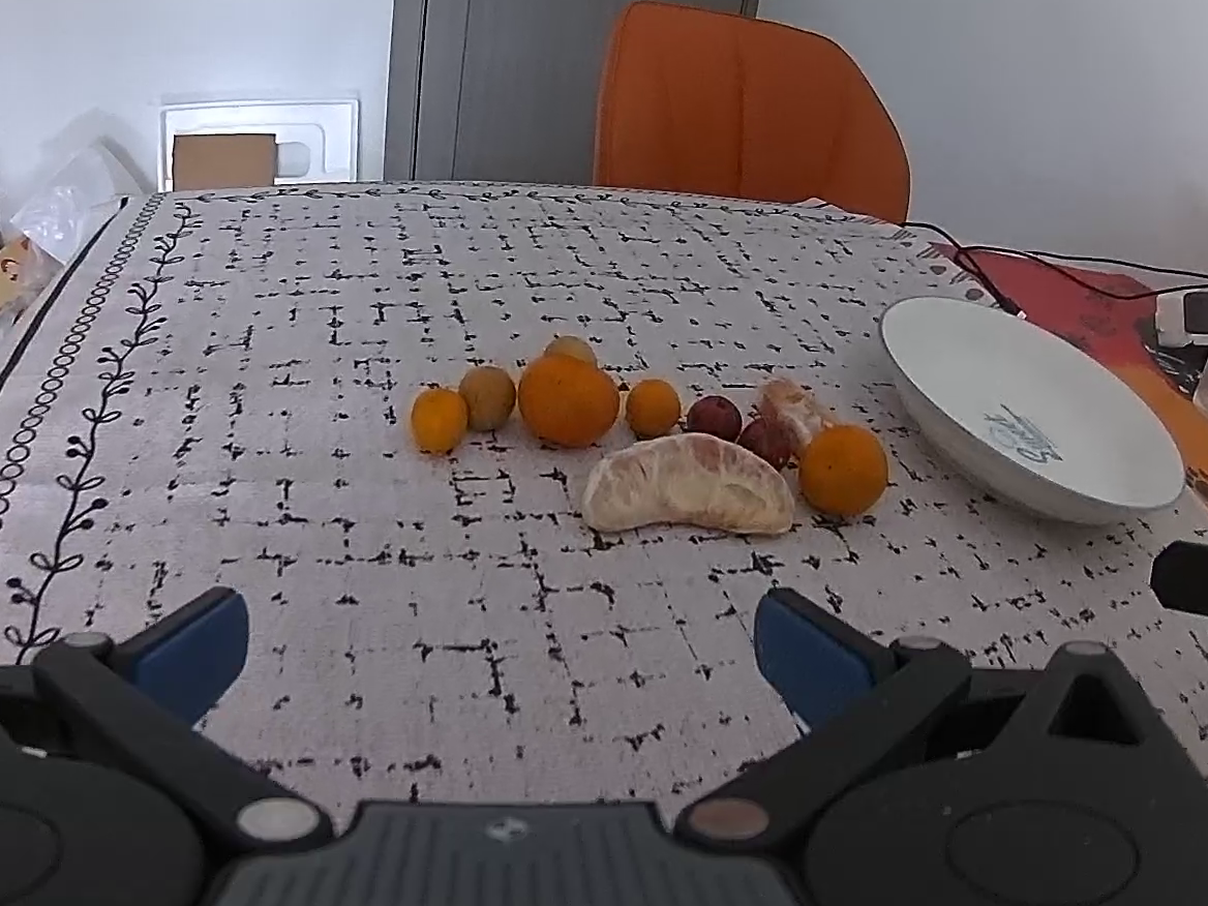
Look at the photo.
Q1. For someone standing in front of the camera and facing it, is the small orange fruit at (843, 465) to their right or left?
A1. Left

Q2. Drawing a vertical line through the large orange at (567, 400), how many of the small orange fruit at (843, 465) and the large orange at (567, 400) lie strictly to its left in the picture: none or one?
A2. None

